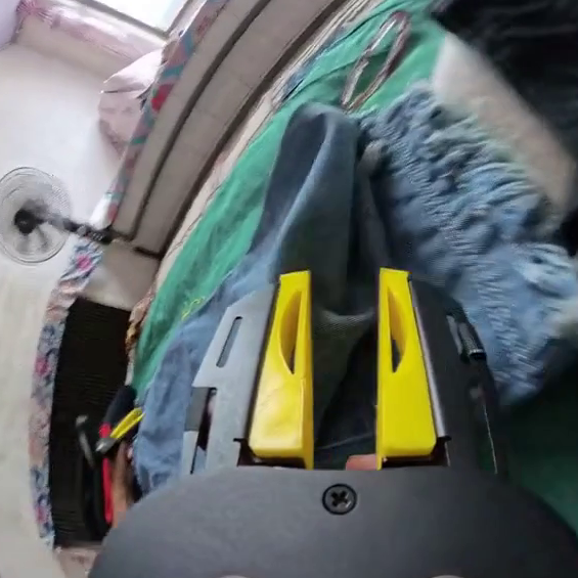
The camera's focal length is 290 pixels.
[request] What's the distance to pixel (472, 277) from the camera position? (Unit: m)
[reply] It's 0.135m away.
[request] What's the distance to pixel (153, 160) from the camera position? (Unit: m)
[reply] It's 1.365m away.
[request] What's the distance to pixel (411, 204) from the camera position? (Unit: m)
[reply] It's 0.180m away.
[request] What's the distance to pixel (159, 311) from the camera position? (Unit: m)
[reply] It's 0.878m away.
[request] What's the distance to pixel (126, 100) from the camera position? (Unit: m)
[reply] It's 1.850m away.
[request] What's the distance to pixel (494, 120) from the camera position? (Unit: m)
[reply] It's 0.098m away.
